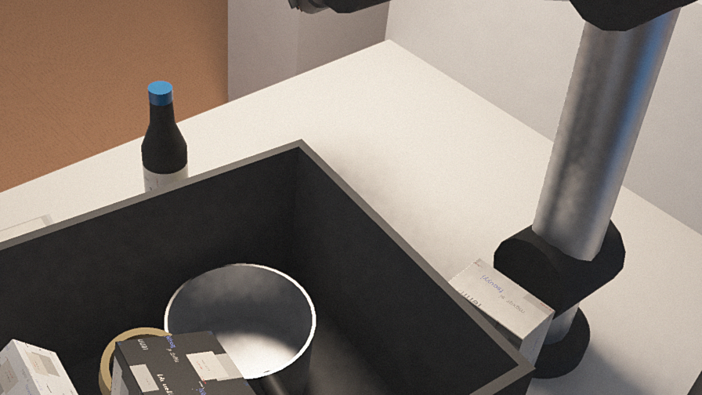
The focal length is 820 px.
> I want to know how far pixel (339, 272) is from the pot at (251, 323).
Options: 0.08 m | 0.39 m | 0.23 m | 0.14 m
0.14 m
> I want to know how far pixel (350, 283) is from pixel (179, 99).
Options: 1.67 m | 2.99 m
1.67 m
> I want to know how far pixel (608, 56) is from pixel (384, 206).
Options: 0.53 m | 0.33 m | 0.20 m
0.53 m
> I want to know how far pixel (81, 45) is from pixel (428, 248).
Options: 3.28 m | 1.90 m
1.90 m
